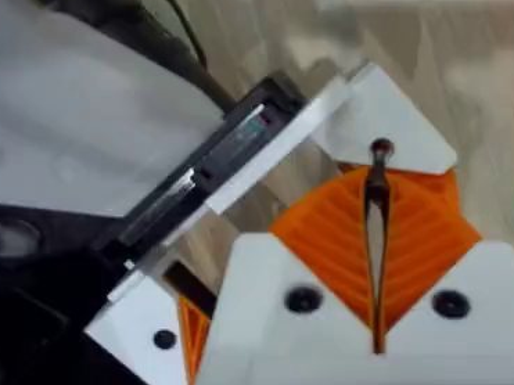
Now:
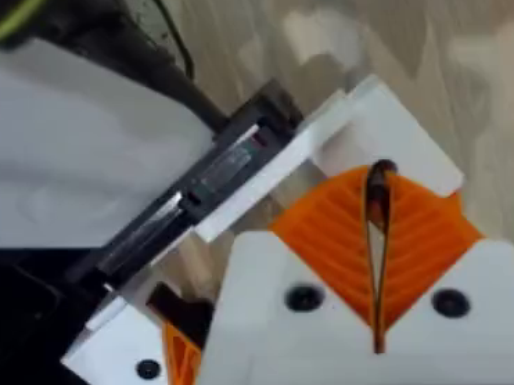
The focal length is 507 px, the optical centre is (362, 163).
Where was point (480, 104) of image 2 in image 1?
[474, 100]
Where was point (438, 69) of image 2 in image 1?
[434, 68]
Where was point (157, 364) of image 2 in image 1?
[173, 335]
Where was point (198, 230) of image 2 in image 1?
[211, 202]
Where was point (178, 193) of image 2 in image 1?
[190, 169]
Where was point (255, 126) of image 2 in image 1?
[261, 106]
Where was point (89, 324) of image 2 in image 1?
[110, 296]
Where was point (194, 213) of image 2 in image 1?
[207, 187]
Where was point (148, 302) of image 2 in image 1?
[165, 276]
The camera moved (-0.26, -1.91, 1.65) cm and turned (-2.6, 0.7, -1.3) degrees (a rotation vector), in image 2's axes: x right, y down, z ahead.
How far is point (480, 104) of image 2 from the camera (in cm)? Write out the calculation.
Match in image 1: (474, 100)
Lens distortion: small
With the camera's turn undone = (474, 100) rotated by (2.6, -0.7, 1.3) degrees = (470, 79)
Shift in y = 79 - 104 = -25 px
Pixels from centre = 79 - 163 = -84 px
Depth = (focal length × move down - pixels from centre × move ahead) / shift = (507 × (-1.91) - (-84) × 1.65) / (-25) = (-968.37 - (-138.6)) / (-25) = -829.77 / (-25) = 33.2 cm
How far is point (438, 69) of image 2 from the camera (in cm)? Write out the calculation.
Match in image 1: (434, 68)
Lens distortion: small
With the camera's turn undone = (434, 68) rotated by (2.6, -0.7, 1.3) degrees = (431, 46)
Shift in y = 46 - 69 = -23 px
Pixels from centre = 46 - 163 = -117 px
Depth = (focal length × move down - pixels from centre × move ahead) / shift = (507 × (-1.91) - (-117) × 1.65) / (-23) = (-968.37 - (-193.05)) / (-23) = -775.32 / (-23) = 33.7 cm
